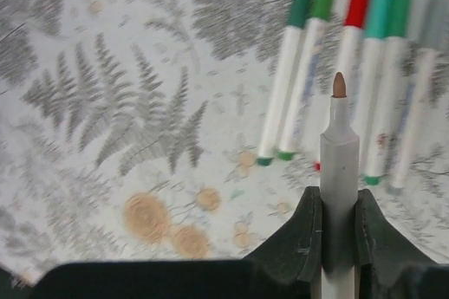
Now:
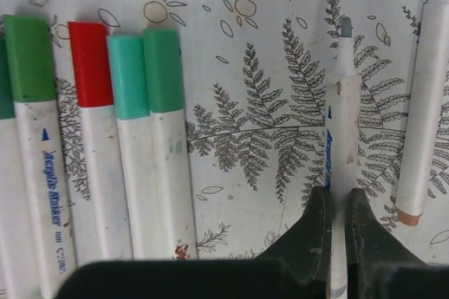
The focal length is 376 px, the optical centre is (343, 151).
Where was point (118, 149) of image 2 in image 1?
[355, 61]
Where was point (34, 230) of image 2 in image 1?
[291, 102]
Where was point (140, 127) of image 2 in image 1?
[377, 47]
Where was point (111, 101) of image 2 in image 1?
[363, 28]
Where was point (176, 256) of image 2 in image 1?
[376, 139]
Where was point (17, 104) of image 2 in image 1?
[312, 19]
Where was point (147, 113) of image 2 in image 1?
[384, 37]
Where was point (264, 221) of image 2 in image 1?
[435, 133]
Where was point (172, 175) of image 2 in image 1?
[387, 81]
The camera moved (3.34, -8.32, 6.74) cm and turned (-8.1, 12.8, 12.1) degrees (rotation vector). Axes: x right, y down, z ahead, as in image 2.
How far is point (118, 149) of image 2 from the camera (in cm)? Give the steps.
Same point in image 1: (355, 61)
Lens distortion: small
With the camera's turn undone = (355, 61) rotated by (8.1, -12.8, -12.1) degrees = (243, 8)
Parallax in y = 8 − 149 = -141 px
Pixels from centre = 8 − 151 = -143 px
Depth = (focal length × move down − pixels from centre × move ahead) / parallax = (376 × (-8.32) − (-143) × 6.74) / (-141) = (-3128.32 − (-963.82)) / (-141) = -2164.5 / (-141) = 15.4 cm
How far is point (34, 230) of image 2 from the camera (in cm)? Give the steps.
Same point in image 1: (291, 102)
Lens distortion: too large to triangulate
Estimated depth ≈ 15.2 cm
